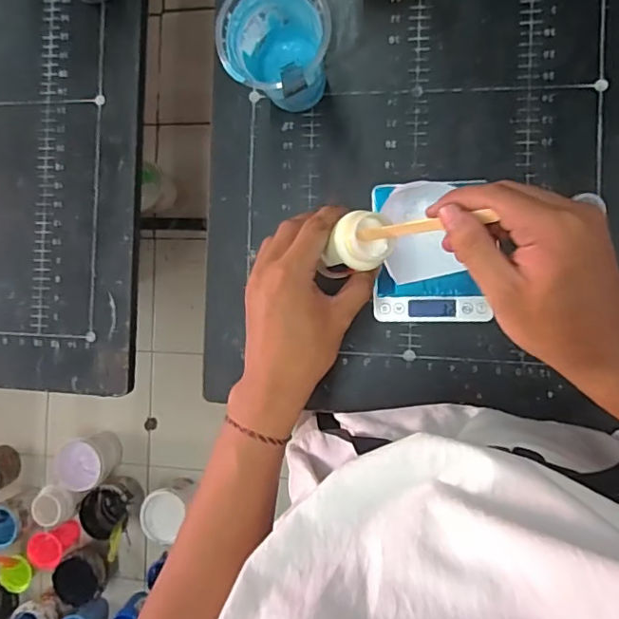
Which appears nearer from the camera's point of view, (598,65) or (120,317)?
(598,65)

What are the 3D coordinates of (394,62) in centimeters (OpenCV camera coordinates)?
(8.1, -23.6, 50.3)

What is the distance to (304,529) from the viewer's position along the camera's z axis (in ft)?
1.13

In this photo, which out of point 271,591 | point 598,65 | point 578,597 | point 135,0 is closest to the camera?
point 578,597

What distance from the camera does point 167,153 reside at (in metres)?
1.38

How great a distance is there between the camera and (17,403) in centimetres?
146.7

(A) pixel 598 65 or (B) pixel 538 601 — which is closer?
(B) pixel 538 601

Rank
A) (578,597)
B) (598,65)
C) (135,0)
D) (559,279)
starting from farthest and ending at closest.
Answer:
1. (135,0)
2. (598,65)
3. (559,279)
4. (578,597)

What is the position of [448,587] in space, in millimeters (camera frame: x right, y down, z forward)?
(69, 137, 280)

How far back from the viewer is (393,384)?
1.699ft

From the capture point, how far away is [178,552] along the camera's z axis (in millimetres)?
373

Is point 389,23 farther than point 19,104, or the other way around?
point 19,104

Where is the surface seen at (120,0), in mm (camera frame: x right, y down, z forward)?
(-196, -321, 534)

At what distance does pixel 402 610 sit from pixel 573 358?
0.16 m

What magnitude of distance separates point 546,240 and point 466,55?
0.962 feet

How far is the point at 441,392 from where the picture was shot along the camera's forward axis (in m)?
0.51

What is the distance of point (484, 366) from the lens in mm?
508

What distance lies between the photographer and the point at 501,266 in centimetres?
29.8

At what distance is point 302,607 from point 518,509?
0.433 ft

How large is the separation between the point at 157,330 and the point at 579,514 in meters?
1.22

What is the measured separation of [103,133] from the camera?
548 millimetres

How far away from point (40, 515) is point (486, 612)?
4.341 ft

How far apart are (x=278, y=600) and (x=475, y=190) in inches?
9.94
